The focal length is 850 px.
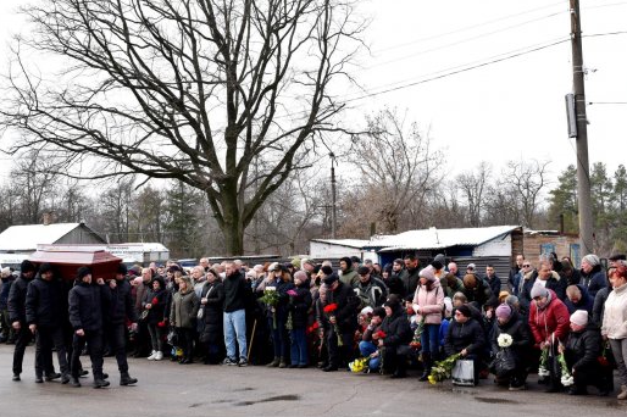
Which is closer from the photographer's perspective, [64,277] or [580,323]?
[580,323]

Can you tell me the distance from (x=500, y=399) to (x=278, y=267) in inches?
250

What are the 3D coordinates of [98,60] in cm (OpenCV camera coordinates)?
(-846, -582, 3323)

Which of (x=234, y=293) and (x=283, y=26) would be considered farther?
(x=283, y=26)

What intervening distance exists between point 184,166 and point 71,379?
20.3m

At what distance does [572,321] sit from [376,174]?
44.1m

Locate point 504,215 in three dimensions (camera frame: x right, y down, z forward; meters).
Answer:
(17.64, 0.62, 79.02)

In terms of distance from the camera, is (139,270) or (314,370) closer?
(314,370)

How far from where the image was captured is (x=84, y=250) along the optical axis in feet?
48.3

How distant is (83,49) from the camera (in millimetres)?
32965

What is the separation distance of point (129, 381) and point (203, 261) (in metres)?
5.85

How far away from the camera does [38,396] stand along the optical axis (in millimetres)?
13059

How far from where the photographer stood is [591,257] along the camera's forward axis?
14.5 m

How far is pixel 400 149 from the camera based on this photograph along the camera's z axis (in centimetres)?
5606

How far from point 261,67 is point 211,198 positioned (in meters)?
5.94

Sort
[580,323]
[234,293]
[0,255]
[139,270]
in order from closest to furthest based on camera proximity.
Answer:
1. [580,323]
2. [234,293]
3. [139,270]
4. [0,255]

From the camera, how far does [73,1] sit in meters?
32.5

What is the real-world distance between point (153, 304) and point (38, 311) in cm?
454

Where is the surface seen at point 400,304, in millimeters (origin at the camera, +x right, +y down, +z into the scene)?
(1514, 1663, 14839)

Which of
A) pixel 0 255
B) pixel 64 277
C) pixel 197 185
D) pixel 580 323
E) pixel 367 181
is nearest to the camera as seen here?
pixel 580 323

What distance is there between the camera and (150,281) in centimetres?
1921

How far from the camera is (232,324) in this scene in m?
17.5

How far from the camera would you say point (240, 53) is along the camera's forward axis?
35.3 meters
